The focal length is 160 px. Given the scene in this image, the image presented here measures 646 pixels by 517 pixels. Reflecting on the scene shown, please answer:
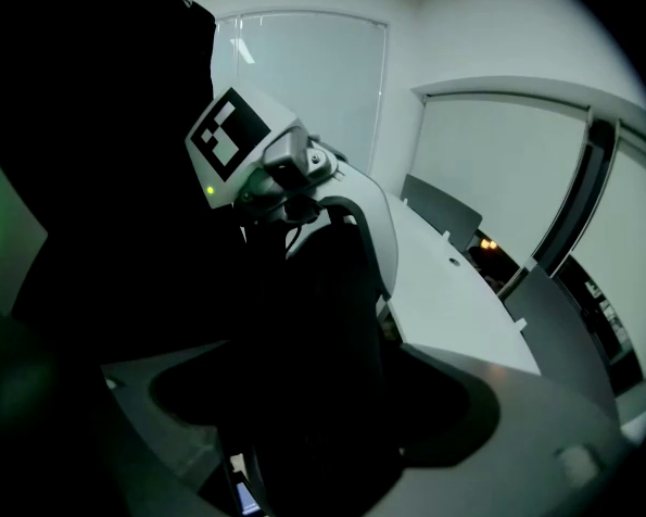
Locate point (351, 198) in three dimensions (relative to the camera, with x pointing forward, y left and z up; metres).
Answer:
(0.122, -0.022, 0.047)

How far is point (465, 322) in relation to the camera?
48.1 centimetres

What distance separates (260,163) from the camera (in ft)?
0.329

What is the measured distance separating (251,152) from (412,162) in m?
1.786

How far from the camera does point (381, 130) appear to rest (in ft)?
3.961

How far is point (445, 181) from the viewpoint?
1018 millimetres

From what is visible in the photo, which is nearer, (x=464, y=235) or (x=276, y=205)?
(x=276, y=205)

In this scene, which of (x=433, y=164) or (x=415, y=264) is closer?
(x=415, y=264)

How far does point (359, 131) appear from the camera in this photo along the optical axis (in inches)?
47.75

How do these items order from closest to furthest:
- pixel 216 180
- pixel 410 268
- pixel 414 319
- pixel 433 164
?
pixel 216 180
pixel 414 319
pixel 410 268
pixel 433 164

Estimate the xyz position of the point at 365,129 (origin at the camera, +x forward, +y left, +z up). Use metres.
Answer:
(1.203, -0.376, 1.121)

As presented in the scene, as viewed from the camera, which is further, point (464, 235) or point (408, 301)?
point (464, 235)

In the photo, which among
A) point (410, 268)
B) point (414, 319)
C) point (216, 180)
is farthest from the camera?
point (410, 268)

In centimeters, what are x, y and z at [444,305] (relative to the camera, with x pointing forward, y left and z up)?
(53.9, -46.9, -17.9)

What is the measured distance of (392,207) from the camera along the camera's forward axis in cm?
121.7

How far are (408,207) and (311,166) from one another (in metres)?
1.404

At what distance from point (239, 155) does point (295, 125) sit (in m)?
0.045

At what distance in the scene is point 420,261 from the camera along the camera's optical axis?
28.94 inches

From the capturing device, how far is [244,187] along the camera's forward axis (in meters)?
0.119

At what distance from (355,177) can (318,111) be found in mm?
1485

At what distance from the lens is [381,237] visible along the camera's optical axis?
0.123 m

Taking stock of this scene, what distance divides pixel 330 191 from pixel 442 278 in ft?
2.518

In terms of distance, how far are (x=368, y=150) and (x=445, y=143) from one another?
2.148 feet
